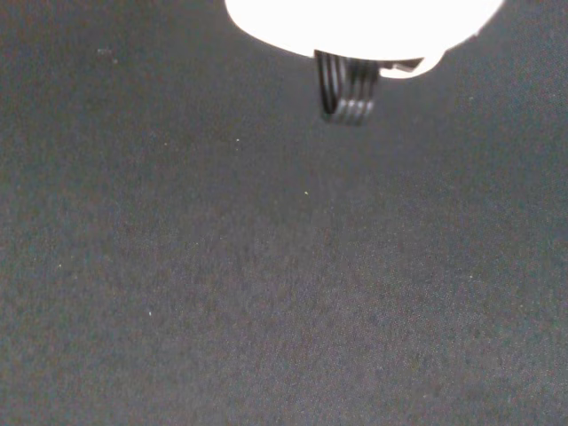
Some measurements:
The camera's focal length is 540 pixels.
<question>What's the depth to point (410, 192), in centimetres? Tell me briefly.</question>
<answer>The z-distance from the camera to point (410, 192) is 22.5cm.</answer>
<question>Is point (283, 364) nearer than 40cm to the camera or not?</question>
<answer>Yes</answer>
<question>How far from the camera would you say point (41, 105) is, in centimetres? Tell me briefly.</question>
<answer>The range from the camera to point (41, 105) is 22.7cm.</answer>
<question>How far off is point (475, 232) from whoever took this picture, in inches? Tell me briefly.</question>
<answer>Relative to the camera, point (475, 232) sits at a depth of 8.9in.</answer>
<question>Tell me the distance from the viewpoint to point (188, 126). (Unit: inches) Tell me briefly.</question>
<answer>Point (188, 126) appears at a camera distance of 8.9in.</answer>
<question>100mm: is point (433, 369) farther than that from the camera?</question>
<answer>Yes</answer>
